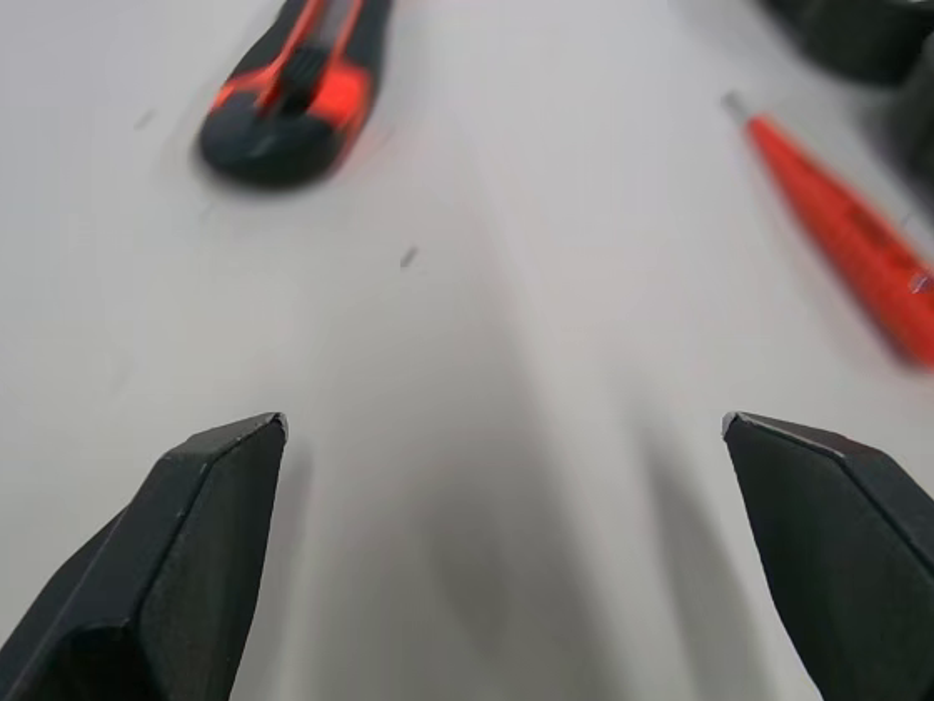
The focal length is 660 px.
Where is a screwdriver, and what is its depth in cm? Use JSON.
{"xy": [911, 304], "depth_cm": 14.6}
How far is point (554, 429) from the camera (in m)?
0.132
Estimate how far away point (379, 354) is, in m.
0.138
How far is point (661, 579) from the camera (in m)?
0.116
